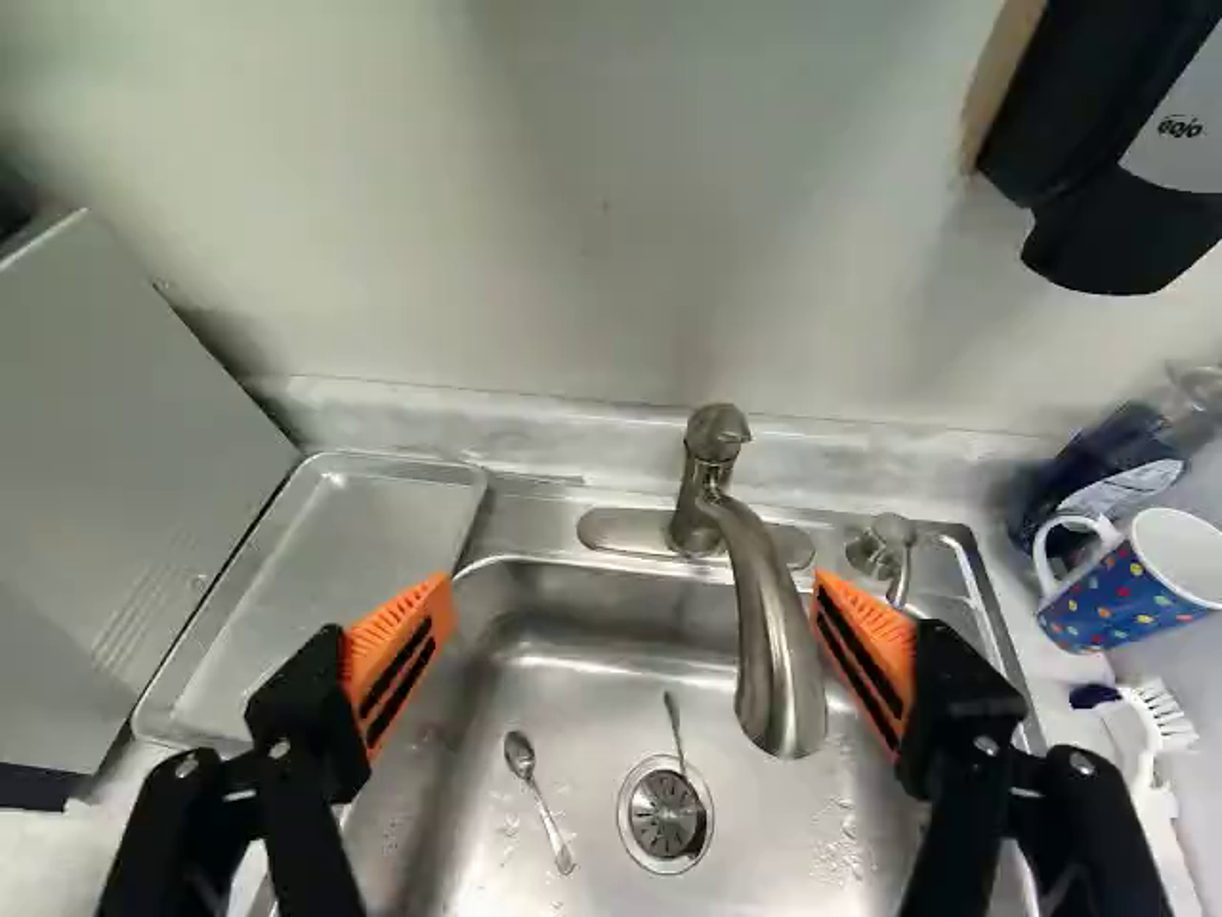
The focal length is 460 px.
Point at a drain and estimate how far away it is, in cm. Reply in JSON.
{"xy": [663, 803], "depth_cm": 55.2}
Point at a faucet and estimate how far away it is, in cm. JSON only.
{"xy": [778, 698], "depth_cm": 24.6}
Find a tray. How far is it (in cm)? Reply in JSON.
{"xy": [358, 526], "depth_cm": 52.8}
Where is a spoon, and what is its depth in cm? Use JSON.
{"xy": [520, 753], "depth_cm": 57.0}
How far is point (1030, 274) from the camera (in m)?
0.345
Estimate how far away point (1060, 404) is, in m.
0.433
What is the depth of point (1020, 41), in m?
0.243
